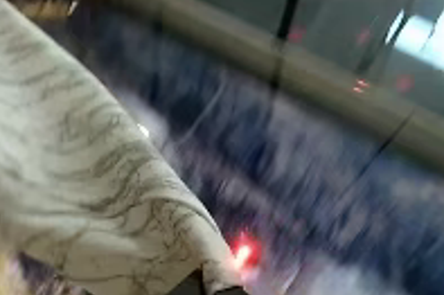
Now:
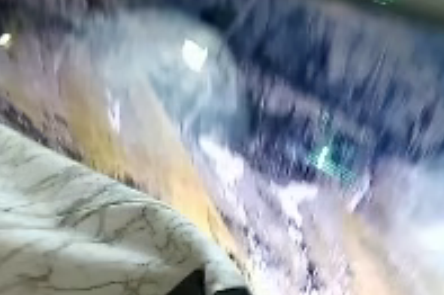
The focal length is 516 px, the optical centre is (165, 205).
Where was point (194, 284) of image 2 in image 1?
on the gripper
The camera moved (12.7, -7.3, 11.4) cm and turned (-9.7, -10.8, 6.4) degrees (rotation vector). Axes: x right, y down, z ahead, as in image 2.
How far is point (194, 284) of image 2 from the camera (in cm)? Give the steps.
Match in image 1: it moves with the camera, so can't triangulate
Depth ≈ 15.0 cm
